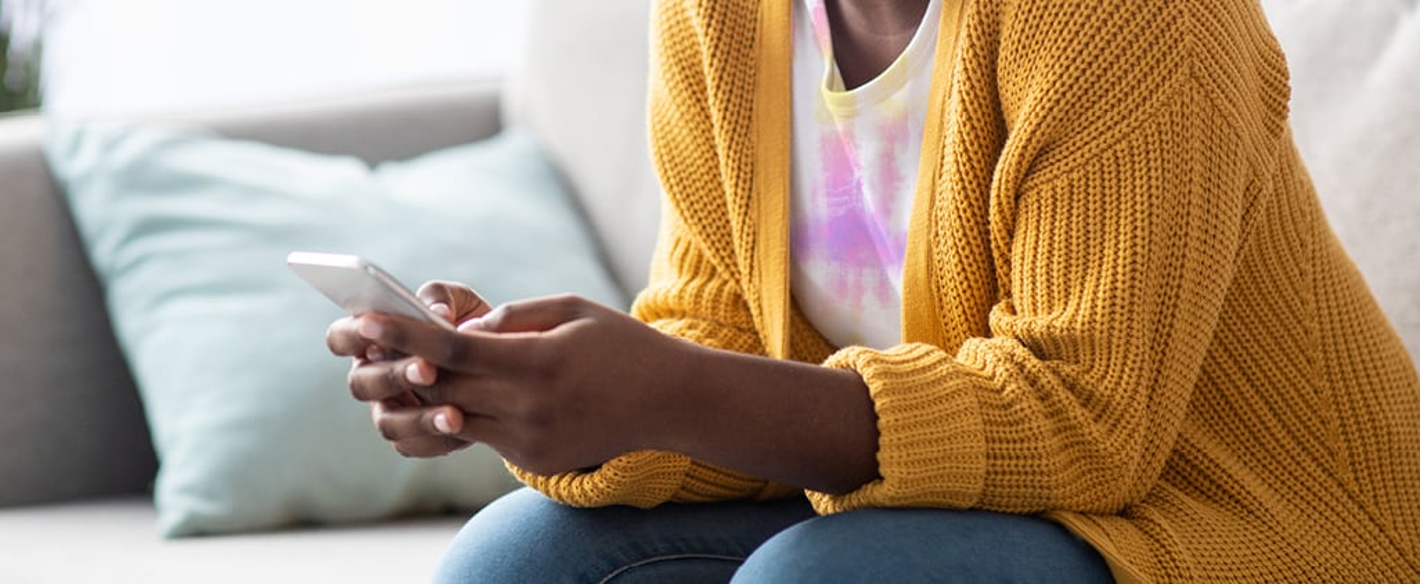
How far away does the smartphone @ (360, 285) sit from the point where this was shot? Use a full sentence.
Relative to the camera, the smartphone @ (360, 285) sits at a depth of 4.2 feet.
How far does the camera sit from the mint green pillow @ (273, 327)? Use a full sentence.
The mint green pillow @ (273, 327) sits 6.6 feet from the camera.
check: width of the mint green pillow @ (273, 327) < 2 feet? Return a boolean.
True
